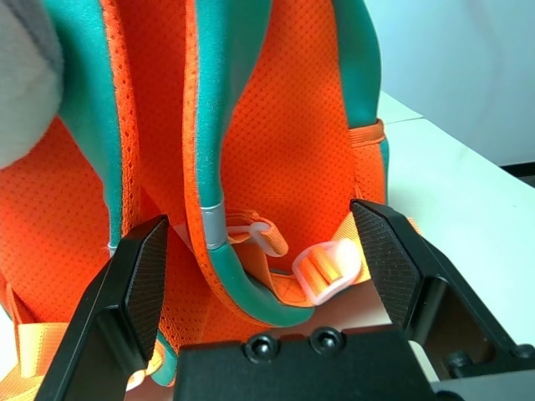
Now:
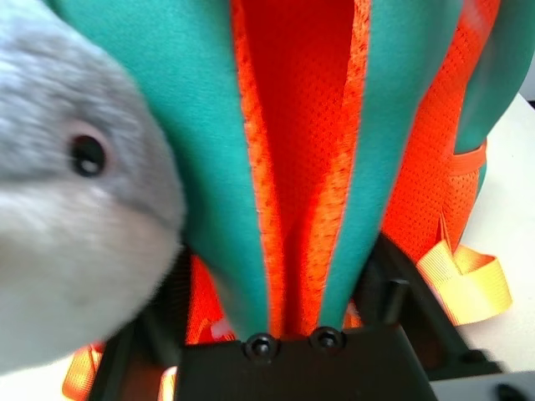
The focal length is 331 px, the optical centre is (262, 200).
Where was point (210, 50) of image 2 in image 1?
out of view
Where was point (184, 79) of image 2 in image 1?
out of view
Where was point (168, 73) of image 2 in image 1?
out of view
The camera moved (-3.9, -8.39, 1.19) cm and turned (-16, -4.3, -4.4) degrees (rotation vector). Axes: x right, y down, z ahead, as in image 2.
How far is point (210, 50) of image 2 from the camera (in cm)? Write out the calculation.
Same point in image 1: out of view, so can't triangulate
Estimated depth ≈ 7.8 cm
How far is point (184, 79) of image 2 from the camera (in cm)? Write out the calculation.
Same point in image 1: out of view, so can't triangulate
Estimated depth ≈ 8.1 cm
